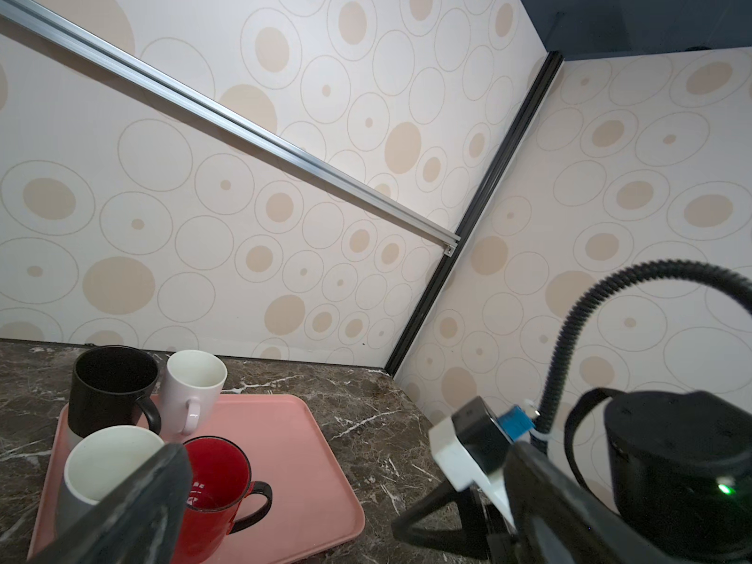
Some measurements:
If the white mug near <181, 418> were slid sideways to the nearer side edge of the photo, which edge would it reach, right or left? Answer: left
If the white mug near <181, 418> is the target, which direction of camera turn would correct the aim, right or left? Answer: left
